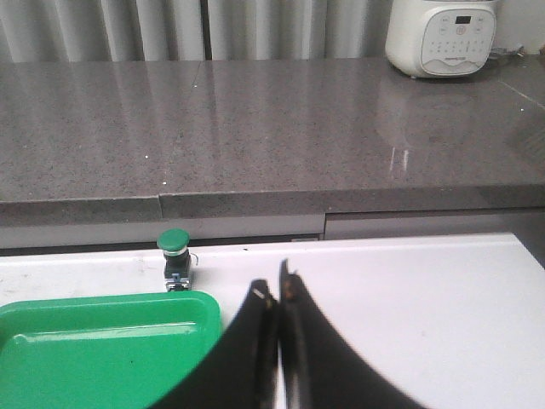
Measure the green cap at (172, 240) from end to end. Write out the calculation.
Real span ≈ 3.8 cm
Endpoints: (157, 240), (188, 240)
Apparent span = 188 − 157 = 31 px
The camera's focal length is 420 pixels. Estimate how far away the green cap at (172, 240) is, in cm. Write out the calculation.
Distance = focal length × real span / apparent span = 420 × 3.8 / 31 = 51.5 cm
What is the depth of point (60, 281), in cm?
55.4
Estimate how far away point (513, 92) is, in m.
0.88
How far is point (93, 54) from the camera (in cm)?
109.2
